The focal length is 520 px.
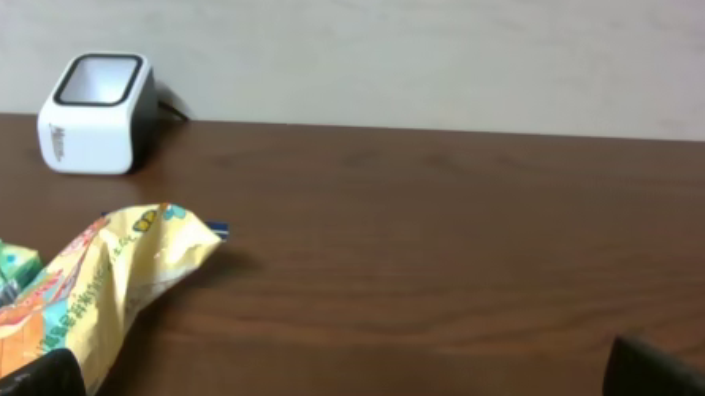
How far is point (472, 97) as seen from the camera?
0.590 metres

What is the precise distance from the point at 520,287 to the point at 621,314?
67 millimetres

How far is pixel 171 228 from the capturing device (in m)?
0.307

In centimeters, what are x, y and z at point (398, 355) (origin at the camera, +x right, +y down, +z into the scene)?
(2.8, 9.6, 31.3)

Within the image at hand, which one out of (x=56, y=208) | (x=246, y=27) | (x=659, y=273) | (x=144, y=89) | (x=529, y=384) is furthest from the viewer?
(x=246, y=27)

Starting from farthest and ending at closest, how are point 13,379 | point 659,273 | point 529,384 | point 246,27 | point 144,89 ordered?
1. point 246,27
2. point 144,89
3. point 659,273
4. point 529,384
5. point 13,379

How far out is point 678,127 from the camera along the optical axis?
1.988 feet

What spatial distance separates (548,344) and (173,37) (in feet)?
1.570

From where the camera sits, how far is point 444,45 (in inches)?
22.02

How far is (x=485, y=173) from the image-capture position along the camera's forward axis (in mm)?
522

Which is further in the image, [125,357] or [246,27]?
[246,27]

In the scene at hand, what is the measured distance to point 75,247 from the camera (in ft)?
0.897

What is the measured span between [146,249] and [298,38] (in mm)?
340

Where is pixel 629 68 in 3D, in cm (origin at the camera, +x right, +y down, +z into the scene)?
(30.2, -14.1, 57.1)

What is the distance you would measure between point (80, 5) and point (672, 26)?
0.628m

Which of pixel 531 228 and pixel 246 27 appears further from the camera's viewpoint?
pixel 246 27

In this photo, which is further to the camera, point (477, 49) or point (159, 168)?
point (477, 49)

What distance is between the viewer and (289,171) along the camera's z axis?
0.509 m

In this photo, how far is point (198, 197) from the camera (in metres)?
0.460

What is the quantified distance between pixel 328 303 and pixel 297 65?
1.041ft

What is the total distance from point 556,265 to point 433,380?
0.157m

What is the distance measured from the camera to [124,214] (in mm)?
297

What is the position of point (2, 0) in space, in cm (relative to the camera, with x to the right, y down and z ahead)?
(-38.0, -21.4, 54.0)
